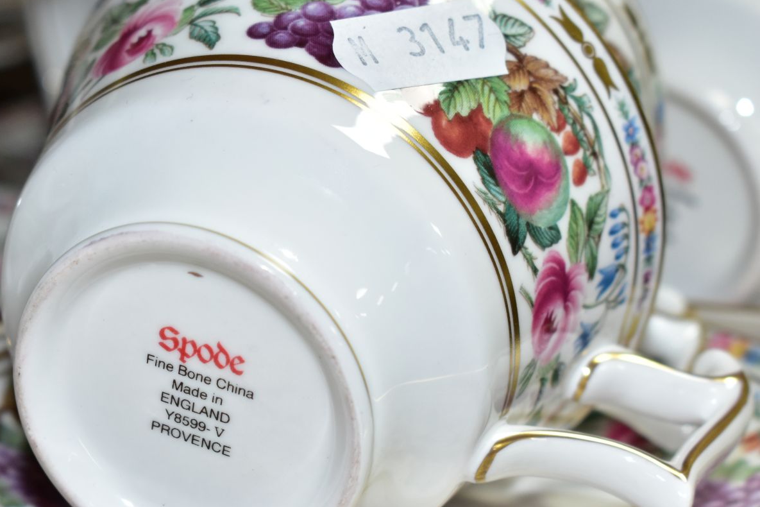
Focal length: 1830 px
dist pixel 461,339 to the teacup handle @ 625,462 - 3.5 cm
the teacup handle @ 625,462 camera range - 26.5 cm
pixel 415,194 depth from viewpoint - 24.8 cm
